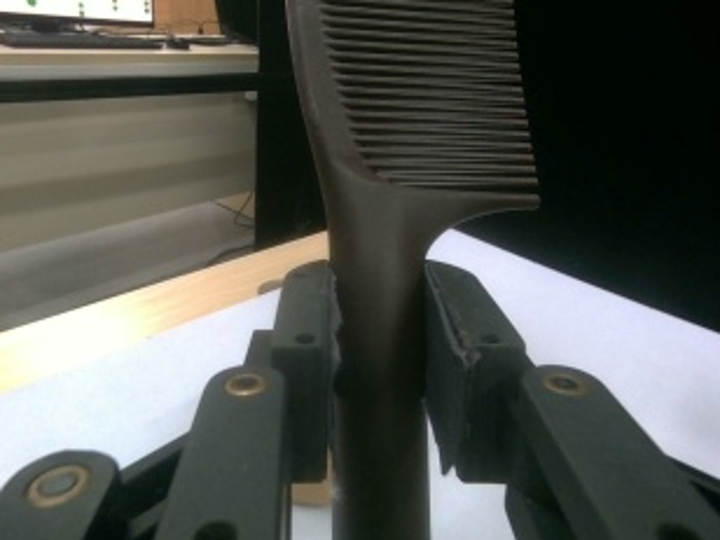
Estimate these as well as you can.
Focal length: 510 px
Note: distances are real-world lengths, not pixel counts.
Prompt: need distance the point at [111, 272] to the point at [94, 407]
Response: 152 cm.

Prompt: need distance the point at [634, 216] to the point at [216, 50]
Response: 132 cm.

Prompt: need distance the point at [683, 87] to the point at [286, 393]
Response: 85 cm.

Prompt: Which of the point at [94, 407] and the point at [634, 216] is the camera farther from?
Response: The point at [634, 216].

Prompt: Give me the range from the camera to the point at [22, 424].
Response: 29 cm.

